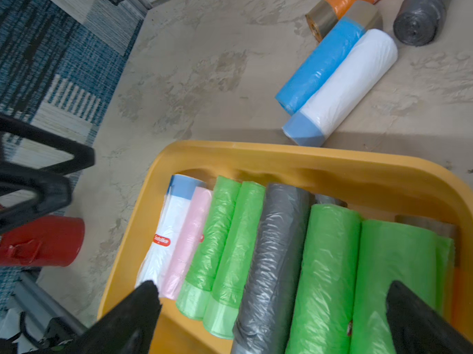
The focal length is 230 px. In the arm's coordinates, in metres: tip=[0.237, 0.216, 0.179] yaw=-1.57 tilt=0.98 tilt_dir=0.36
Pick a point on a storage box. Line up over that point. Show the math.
Storage box: pixel (387, 185)
Spot straight below the gripper: (326, 292)
Gap right in the picture ≈ 0.050 m
Gap up in the picture ≈ 0.083 m
Picture right, in the arm's axes = (cos(yaw), sin(yaw)) = (cos(-1.57), sin(-1.57)) = (0.001, -1.000)
Picture up, in the arm's axes = (-sin(yaw), cos(yaw)) = (1.000, 0.001)
Move = gap right * picture right + gap up * picture up = 0.050 * (0.001, -1.000) + 0.083 * (1.000, 0.001) = (0.083, -0.050) m
Target = tip + move = (0.237, 0.216) + (0.083, -0.050) = (0.320, 0.166) m
Distance to move = sqrt(0.083^2 + (-0.050)^2) = 0.097 m
Lined up to begin with (within 0.02 m)? 0.097 >= 0.02, so no
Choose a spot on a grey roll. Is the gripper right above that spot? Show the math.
Grey roll: pixel (262, 323)
Spot straight below the gripper: (326, 292)
Gap right in the picture ≈ -0.049 m
Gap up in the picture ≈ -0.021 m
Picture right, in the arm's axes = (cos(yaw), sin(yaw)) = (cos(-1.57), sin(-1.57)) = (0.001, -1.000)
Picture up, in the arm's axes = (-sin(yaw), cos(yaw)) = (1.000, 0.001)
Move = gap right * picture right + gap up * picture up = -0.049 * (0.001, -1.000) + (-0.021) * (1.000, 0.001) = (-0.021, 0.049) m
Target = tip + move = (0.237, 0.216) + (-0.021, 0.049) = (0.216, 0.265) m
Distance to move = sqrt((-0.021)^2 + 0.049^2) = 0.053 m
Lined up (within 0.02 m)? 0.053 >= 0.02, so no
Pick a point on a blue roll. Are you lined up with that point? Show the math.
Blue roll: pixel (327, 56)
Spot straight below the gripper: (326, 292)
Gap right in the picture ≈ 0.013 m
Gap up in the picture ≈ 0.239 m
Picture right, in the arm's axes = (cos(yaw), sin(yaw)) = (cos(-1.57), sin(-1.57)) = (0.001, -1.000)
Picture up, in the arm's axes = (-sin(yaw), cos(yaw)) = (1.000, 0.001)
Move = gap right * picture right + gap up * picture up = 0.013 * (0.001, -1.000) + 0.239 * (1.000, 0.001) = (0.239, -0.013) m
Target = tip + move = (0.237, 0.216) + (0.239, -0.013) = (0.476, 0.203) m
Distance to move = sqrt(0.239^2 + (-0.013)^2) = 0.239 m
Lined up (within 0.02 m)? 0.239 >= 0.02, so no
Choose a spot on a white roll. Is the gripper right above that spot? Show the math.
White roll: pixel (371, 58)
Spot straight below the gripper: (326, 292)
Gap right in the picture ≈ 0.058 m
Gap up in the picture ≈ 0.217 m
Picture right, in the arm's axes = (cos(yaw), sin(yaw)) = (cos(-1.57), sin(-1.57)) = (0.001, -1.000)
Picture up, in the arm's axes = (-sin(yaw), cos(yaw)) = (1.000, 0.001)
Move = gap right * picture right + gap up * picture up = 0.058 * (0.001, -1.000) + 0.217 * (1.000, 0.001) = (0.217, -0.058) m
Target = tip + move = (0.237, 0.216) + (0.217, -0.058) = (0.454, 0.158) m
Distance to move = sqrt(0.217^2 + (-0.058)^2) = 0.225 m
Lined up (within 0.02 m)? 0.225 >= 0.02, so no
